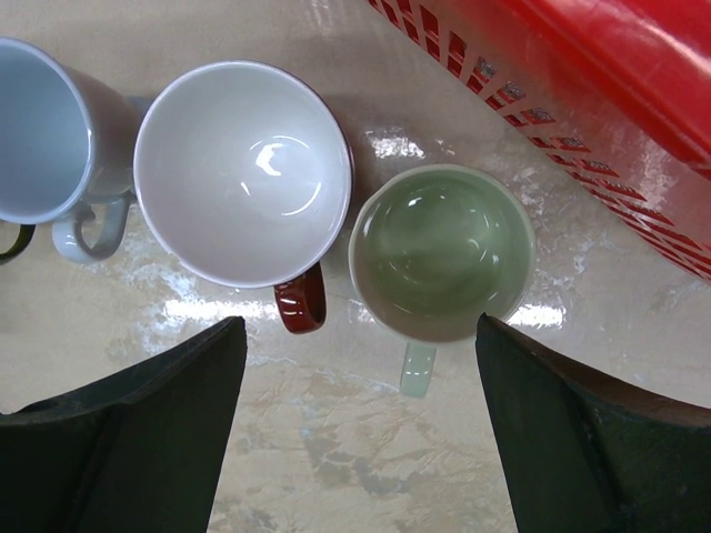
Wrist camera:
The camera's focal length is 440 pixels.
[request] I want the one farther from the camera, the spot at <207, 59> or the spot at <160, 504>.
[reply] the spot at <207, 59>
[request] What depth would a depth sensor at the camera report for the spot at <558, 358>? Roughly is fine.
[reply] approximately 10cm
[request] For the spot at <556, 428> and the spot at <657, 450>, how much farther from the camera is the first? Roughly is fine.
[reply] approximately 3cm
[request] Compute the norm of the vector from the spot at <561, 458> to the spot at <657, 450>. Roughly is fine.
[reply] approximately 3cm
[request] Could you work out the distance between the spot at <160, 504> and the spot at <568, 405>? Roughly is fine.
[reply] approximately 8cm
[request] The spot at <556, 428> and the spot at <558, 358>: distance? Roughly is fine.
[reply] approximately 2cm
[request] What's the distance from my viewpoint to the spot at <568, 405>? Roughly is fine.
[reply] approximately 8cm
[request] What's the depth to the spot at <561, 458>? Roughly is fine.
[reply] approximately 9cm
